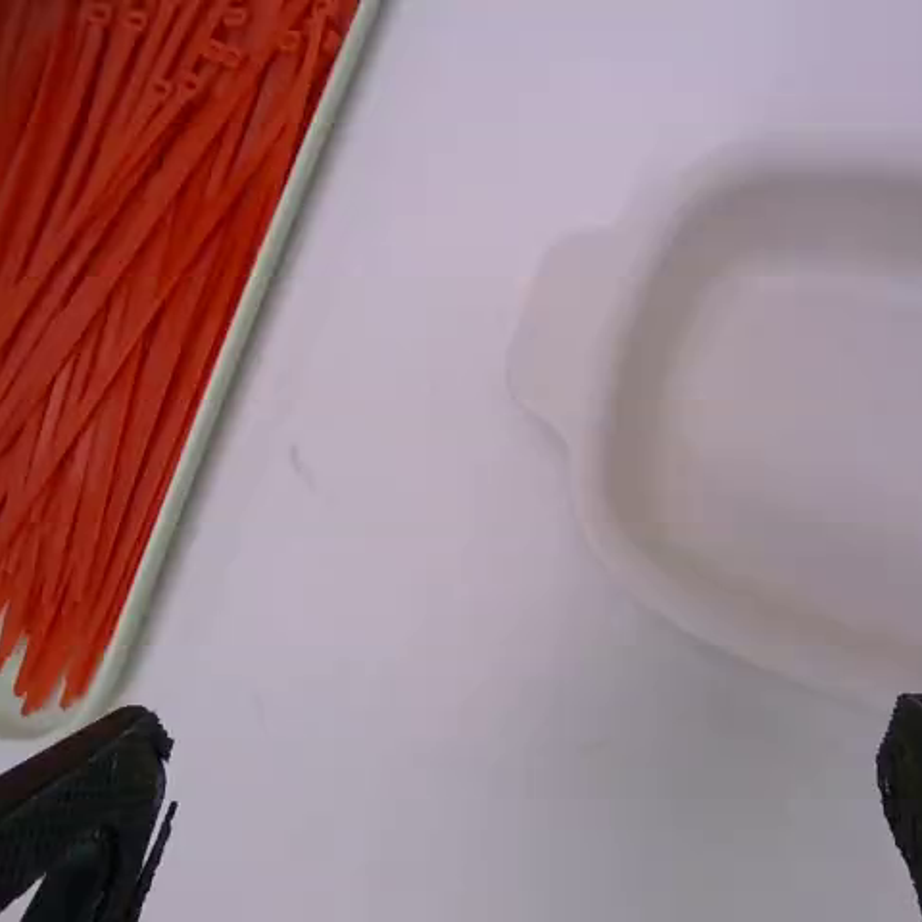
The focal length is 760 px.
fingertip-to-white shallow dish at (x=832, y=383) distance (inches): 7.0
